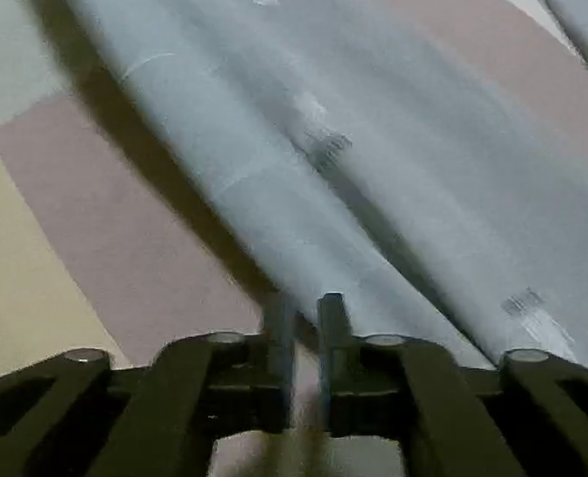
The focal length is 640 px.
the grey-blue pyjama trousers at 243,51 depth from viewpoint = 8.1 inches.
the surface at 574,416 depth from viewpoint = 2.9 inches.
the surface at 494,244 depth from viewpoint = 8.2 inches.
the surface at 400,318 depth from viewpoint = 7.3 inches.
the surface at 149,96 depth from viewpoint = 7.8 inches.
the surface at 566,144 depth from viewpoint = 9.6 inches.
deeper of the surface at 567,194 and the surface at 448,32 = The surface at 448,32.
